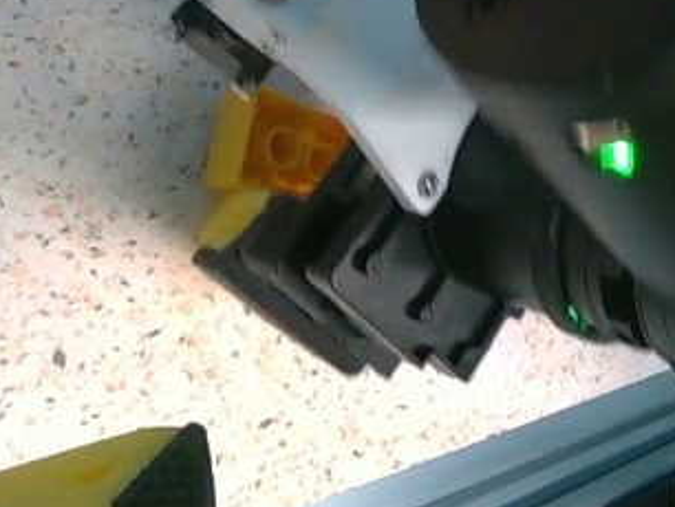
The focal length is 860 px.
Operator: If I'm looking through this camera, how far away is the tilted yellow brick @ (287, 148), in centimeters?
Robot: 26.3 centimeters
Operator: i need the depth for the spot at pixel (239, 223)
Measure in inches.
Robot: 10.1 inches
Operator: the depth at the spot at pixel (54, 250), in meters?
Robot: 0.249 meters
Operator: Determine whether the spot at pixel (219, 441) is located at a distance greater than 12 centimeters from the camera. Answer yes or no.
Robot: yes
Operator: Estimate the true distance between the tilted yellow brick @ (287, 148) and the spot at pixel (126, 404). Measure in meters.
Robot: 0.088 meters
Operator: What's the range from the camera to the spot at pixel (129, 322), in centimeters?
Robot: 26.2 centimeters
